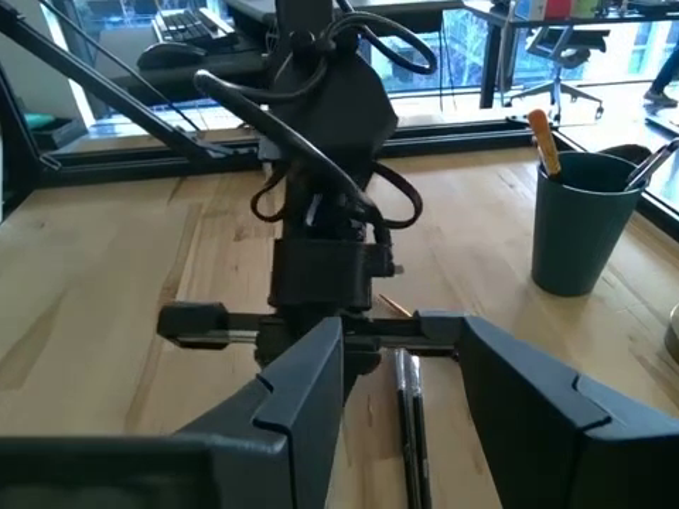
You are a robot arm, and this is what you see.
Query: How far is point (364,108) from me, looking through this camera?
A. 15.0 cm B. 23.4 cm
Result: B
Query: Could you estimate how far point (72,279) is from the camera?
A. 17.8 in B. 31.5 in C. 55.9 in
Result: A
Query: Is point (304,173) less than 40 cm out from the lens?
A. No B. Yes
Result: B
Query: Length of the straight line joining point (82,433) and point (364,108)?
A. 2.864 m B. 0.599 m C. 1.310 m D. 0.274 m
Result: D
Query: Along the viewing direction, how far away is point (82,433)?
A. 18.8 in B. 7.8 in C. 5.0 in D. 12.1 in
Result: D
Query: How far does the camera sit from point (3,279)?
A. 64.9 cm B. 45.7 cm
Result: B
